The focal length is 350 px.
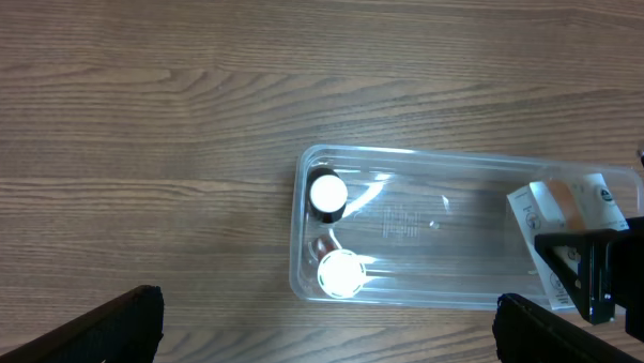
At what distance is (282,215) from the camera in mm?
382

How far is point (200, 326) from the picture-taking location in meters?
0.367

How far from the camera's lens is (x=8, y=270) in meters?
0.357

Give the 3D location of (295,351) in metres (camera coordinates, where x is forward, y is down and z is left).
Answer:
(0.372, 0.183, 0.028)

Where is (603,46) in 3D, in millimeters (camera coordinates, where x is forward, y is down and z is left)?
(428, -171, -357)

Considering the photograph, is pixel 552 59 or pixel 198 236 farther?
pixel 552 59

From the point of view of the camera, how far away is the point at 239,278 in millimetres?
374

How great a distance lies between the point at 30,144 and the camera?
368mm

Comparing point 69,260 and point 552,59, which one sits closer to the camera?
point 69,260

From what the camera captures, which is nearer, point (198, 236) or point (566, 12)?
point (198, 236)

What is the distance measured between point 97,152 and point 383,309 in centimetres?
35.3

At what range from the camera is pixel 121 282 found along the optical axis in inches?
14.35

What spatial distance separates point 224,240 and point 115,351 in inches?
12.02

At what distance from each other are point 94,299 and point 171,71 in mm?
255

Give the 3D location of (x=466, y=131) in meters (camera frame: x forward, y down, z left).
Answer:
(0.406, -0.059, -0.171)

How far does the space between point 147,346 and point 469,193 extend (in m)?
0.380

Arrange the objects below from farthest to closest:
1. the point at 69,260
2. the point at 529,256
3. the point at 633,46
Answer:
1. the point at 633,46
2. the point at 529,256
3. the point at 69,260

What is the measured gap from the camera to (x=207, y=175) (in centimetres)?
38.0

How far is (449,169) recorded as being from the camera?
0.401m

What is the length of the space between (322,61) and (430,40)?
133 mm

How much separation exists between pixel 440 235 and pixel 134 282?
336mm

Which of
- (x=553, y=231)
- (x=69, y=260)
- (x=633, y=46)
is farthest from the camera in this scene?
(x=633, y=46)

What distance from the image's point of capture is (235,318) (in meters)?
0.370
